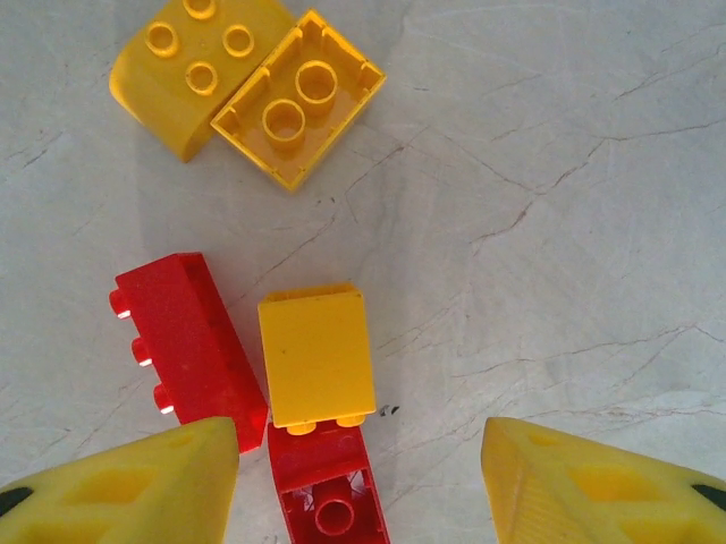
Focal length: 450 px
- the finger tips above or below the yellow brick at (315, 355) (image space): below
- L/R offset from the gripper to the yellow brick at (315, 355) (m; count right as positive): -0.013
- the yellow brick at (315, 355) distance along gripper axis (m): 0.042
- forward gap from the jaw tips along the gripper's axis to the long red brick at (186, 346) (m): 0.040
